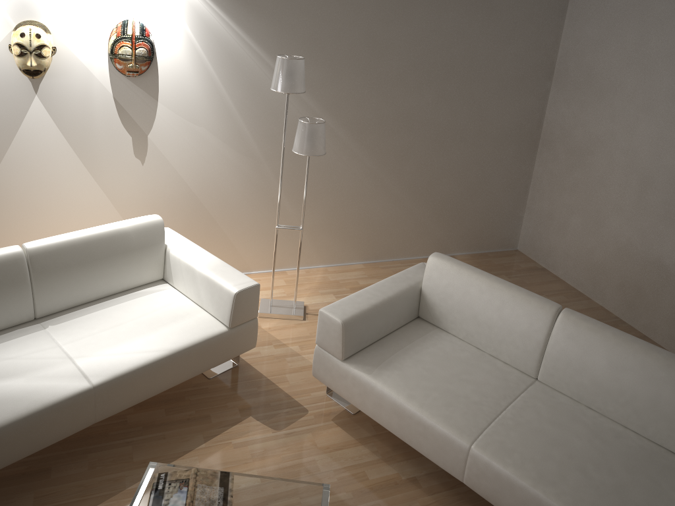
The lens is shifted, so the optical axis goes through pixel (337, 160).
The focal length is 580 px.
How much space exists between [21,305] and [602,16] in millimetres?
4188

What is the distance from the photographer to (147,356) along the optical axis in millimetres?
2614

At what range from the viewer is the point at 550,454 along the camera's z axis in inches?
89.3

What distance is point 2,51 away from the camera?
10.6ft

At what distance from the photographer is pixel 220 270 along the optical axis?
3.05 metres

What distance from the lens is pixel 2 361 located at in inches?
96.6

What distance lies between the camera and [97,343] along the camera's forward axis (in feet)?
8.66

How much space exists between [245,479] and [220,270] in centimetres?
110

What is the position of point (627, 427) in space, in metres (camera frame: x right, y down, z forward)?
(1.24, 1.14, 2.47)

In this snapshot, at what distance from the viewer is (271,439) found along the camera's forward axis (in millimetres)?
2723

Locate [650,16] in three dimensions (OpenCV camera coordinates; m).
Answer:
(2.13, -0.98, 3.93)

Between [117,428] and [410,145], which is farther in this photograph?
[410,145]

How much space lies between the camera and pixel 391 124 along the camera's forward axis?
4.32 meters

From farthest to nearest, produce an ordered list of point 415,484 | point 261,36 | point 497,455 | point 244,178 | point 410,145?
point 410,145, point 244,178, point 261,36, point 415,484, point 497,455

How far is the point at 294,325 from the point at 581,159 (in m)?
2.56

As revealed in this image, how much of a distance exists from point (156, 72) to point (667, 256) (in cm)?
353

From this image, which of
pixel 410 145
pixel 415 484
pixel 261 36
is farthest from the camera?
pixel 410 145

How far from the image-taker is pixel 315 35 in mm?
3892

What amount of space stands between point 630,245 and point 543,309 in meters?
1.76

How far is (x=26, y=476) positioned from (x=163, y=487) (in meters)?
0.75

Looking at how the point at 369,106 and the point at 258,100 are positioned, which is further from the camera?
the point at 369,106

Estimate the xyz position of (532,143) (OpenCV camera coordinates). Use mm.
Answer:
(1653, -142, 4899)

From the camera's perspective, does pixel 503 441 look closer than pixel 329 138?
Yes
